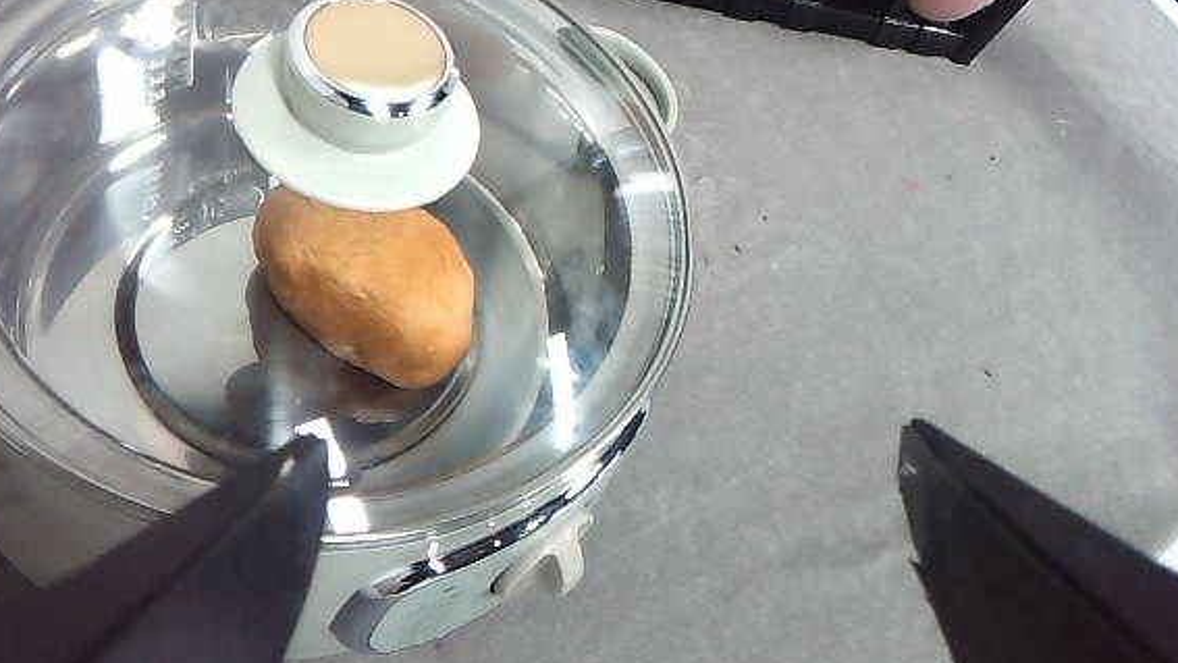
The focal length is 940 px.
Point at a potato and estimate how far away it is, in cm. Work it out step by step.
Position in the image: (379, 285)
Opposite edges: (267, 275), (472, 309)
Size in pixels = √((472 - 267)² + (309 - 275)²) = 208 px
True size ≈ 7.5 cm
Depth = focal length × true size / size in pixels = 940 × 7.5 / 208 = 33.9 cm
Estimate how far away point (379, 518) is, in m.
0.25
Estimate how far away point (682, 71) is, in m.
0.62
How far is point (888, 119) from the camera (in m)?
0.68
